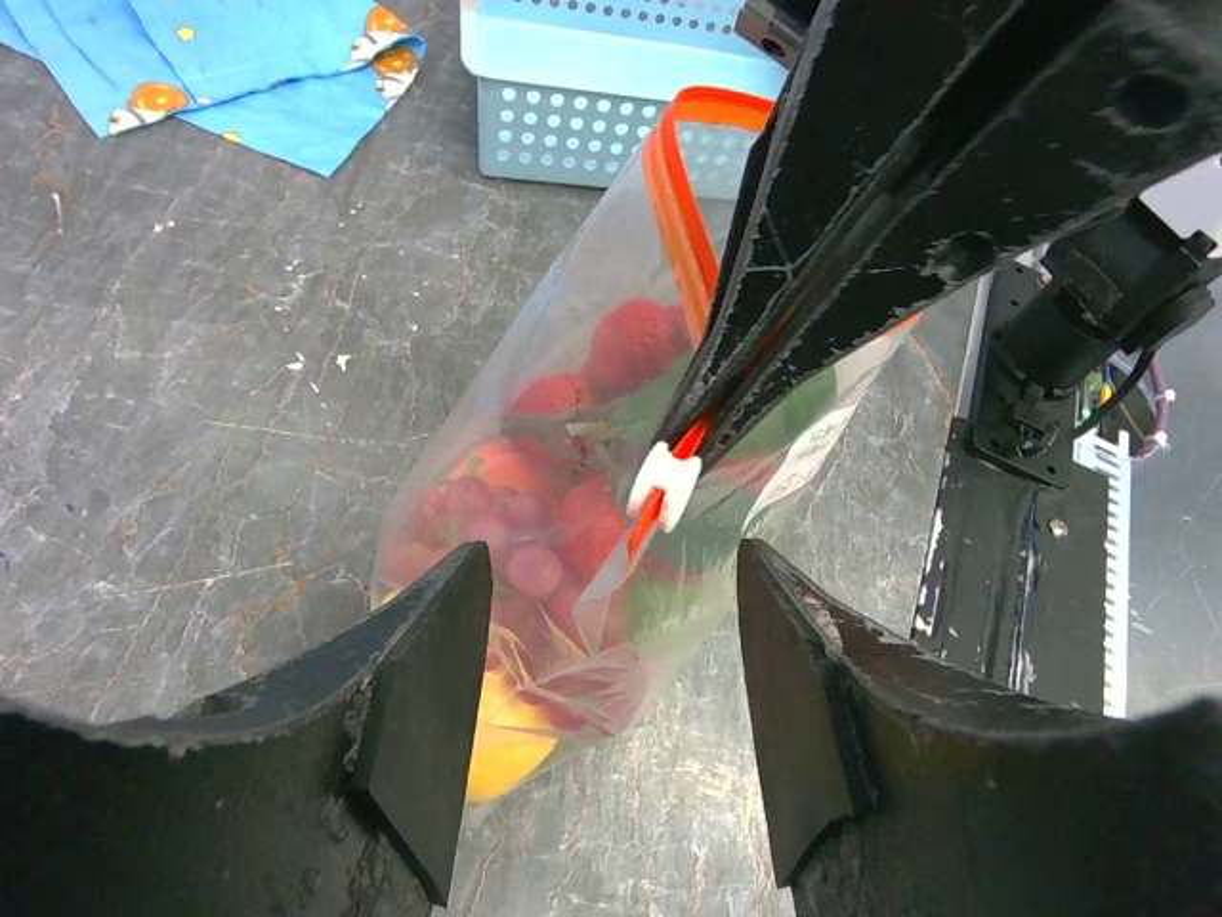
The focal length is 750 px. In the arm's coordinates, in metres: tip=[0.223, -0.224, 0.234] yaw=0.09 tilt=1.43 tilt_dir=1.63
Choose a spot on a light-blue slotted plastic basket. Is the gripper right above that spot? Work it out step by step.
Light-blue slotted plastic basket: at (575, 75)
Going straight down, the gripper lands at: (534, 753)
Offset right in the picture ≈ -0.002 m
Offset up in the picture ≈ 0.371 m
Picture right, in the arm's axes = (cos(yaw), sin(yaw)) = (cos(0.09), sin(0.09)) = (0.996, 0.090)
Picture up, in the arm's axes = (-sin(yaw), cos(yaw)) = (-0.090, 0.996)
Move = offset right · picture right + offset up · picture up = -0.002 · (0.996, 0.090) + 0.371 · (-0.090, 0.996) = (-0.035, 0.369) m
Target = tip + move = (0.223, -0.224) + (-0.035, 0.369) = (0.188, 0.145) m
Distance to move = √((-0.035)² + 0.369²) = 0.371 m
Lined up (within 0.02 m)? 0.371 ≥ 0.02, so no
